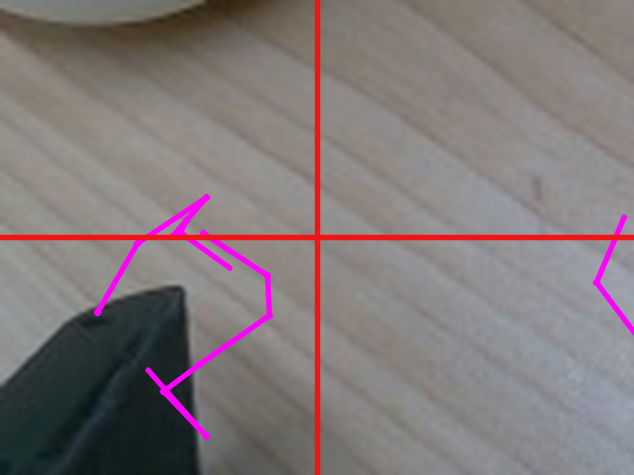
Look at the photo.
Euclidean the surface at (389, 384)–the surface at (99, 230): 46 mm
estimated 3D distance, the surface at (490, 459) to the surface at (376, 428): 14 mm
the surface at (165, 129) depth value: 143 mm
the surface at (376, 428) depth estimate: 116 mm
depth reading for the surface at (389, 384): 118 mm
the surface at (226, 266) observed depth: 130 mm
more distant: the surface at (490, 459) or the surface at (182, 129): the surface at (182, 129)
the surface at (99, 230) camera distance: 135 mm
